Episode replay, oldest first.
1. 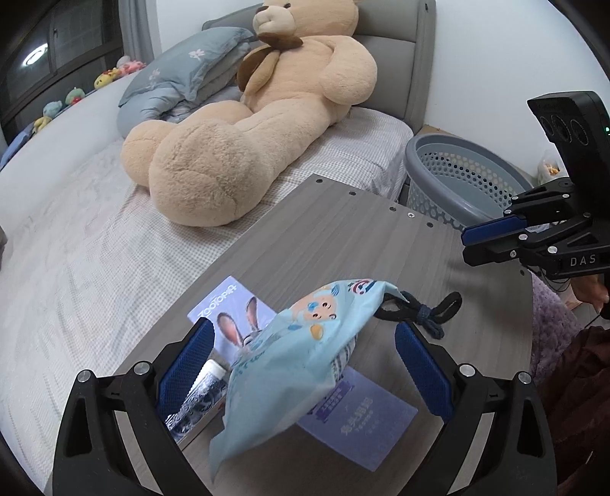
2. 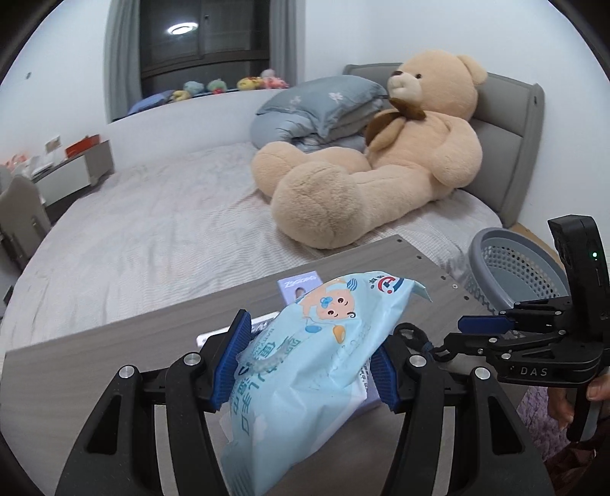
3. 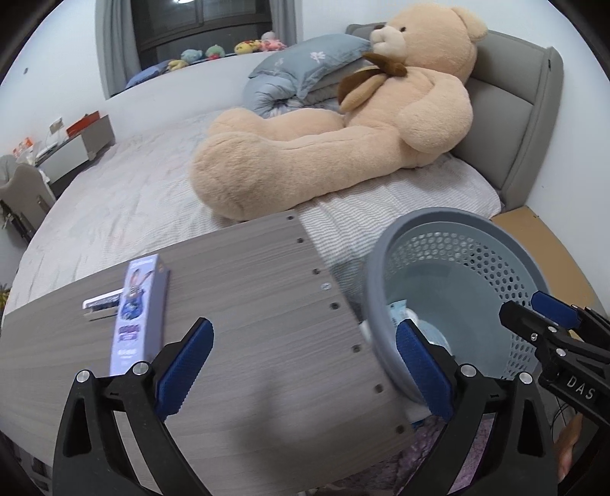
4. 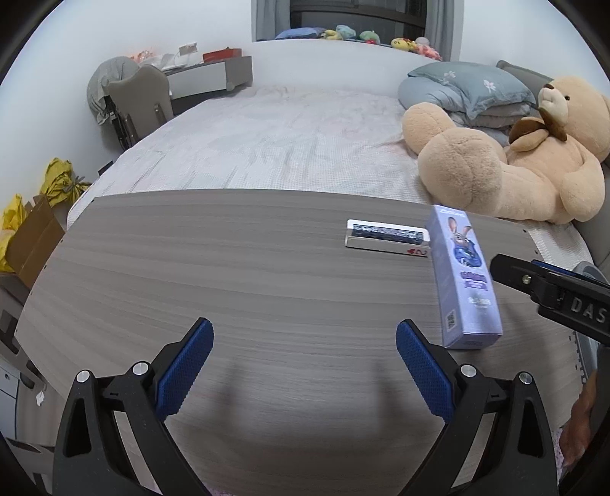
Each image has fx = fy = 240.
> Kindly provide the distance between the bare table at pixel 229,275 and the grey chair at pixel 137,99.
Around 142 centimeters, point to point.
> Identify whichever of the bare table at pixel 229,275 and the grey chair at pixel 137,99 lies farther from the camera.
Looks like the grey chair.
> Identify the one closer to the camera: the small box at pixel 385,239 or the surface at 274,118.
The small box at pixel 385,239 is closer.
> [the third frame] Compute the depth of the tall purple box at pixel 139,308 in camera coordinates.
19 centimeters, roughly.
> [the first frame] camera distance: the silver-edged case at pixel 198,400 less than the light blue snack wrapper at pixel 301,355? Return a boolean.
false
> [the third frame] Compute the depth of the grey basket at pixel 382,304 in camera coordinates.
19 centimeters or so.
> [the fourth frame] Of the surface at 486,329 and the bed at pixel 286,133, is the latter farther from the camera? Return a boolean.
true
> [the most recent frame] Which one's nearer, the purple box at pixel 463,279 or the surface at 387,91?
I'd say the purple box at pixel 463,279.
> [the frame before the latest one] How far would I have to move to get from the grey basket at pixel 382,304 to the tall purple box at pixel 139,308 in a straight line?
I'd say 23 centimeters.
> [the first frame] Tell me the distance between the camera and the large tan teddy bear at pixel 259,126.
The camera is 40 centimeters from the large tan teddy bear at pixel 259,126.
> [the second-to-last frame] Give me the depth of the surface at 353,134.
Depth: 50 centimeters.
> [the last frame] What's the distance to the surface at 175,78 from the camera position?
96 centimeters.
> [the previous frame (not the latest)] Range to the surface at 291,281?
About 25 centimeters.
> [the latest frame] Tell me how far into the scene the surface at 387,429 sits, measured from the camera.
It's 12 centimeters away.
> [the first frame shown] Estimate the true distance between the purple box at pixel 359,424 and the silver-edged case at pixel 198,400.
Roughly 10 centimeters in a straight line.
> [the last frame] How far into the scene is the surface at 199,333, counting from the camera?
10 centimeters or so.
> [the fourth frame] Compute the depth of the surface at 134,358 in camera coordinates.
Looks like 14 centimeters.
